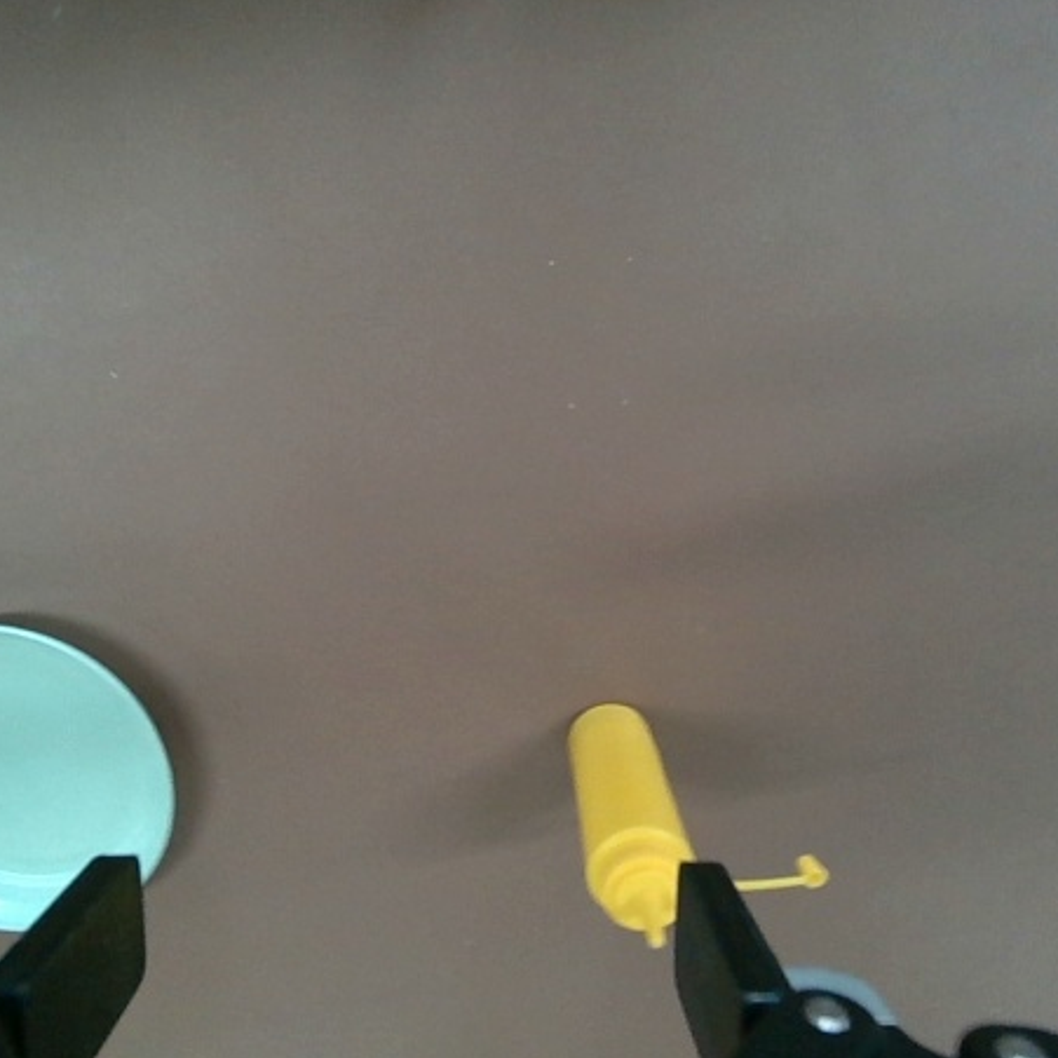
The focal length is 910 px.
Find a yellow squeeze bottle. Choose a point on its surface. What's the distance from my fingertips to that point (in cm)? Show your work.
Where the fingertips would meet: pixel (420, 881), depth ≈ 16.4 cm
Yellow squeeze bottle: pixel (639, 845), depth ≈ 40.1 cm
Ahead = object depth - fingertip depth = 40.1 - 16.4 = 23.7 cm
Right of the fingertips ≈ 8.1 cm
Down from the fingertips ≈ 7.1 cm
Distance = sqrt(ahead^2 + right^2 + down^2) = sqrt(23.7^2 + 8.1^2 + 7.1^2) = 26.0 cm
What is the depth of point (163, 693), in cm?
53.2
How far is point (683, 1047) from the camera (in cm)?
59.5
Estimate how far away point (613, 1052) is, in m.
0.597
